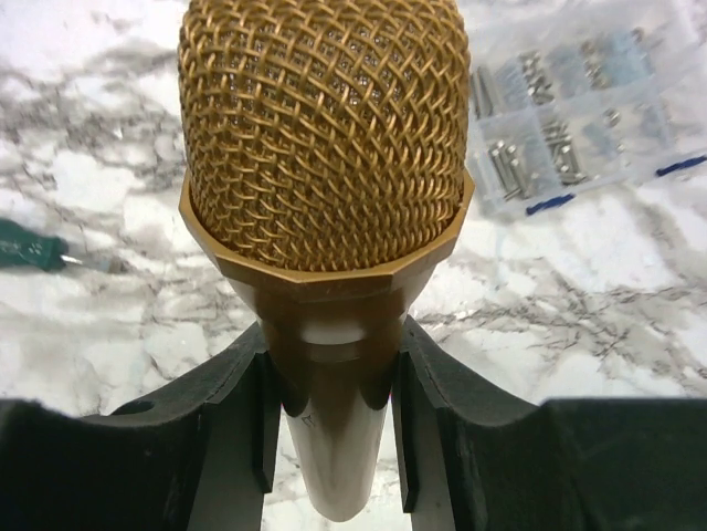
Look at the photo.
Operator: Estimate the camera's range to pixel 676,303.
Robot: Roughly 0.353m
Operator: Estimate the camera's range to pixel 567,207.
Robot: Roughly 0.351m
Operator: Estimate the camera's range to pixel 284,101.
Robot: Roughly 0.059m
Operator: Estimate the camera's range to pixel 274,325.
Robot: Roughly 0.085m
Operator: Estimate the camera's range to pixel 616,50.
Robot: Roughly 0.368m
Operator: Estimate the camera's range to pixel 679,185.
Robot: Roughly 0.368m
